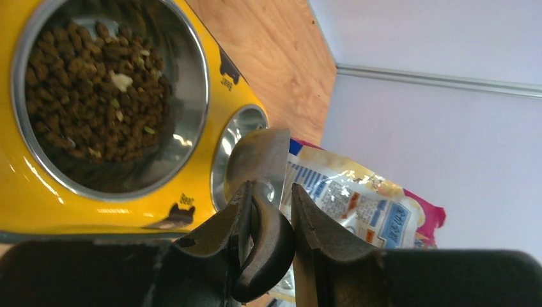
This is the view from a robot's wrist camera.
<question>I'm wondering how far the kibble seen at (89, 89) is from the feeder seen at (38, 192).</question>
<answer>69 mm.</answer>
<question>The feeder seen at (38, 192) closer than the kibble seen at (89, 89)? Reply YES or NO.</question>
<answer>YES.</answer>
<question>How far off is the scoop seen at (259, 153) from the spot at pixel (112, 55)?</question>
<answer>120 mm.</answer>
<question>If I'm looking through this camera, how far away is the spot at pixel (503, 41)?</question>
<answer>586 mm.</answer>
<question>depth check: the scoop seen at (259, 153) vs the spot at pixel (269, 275), which is farther</question>
<answer>The scoop seen at (259, 153).</answer>
<question>What distance is the spot at pixel (350, 37) from the camera at?</question>
<answer>702 mm.</answer>
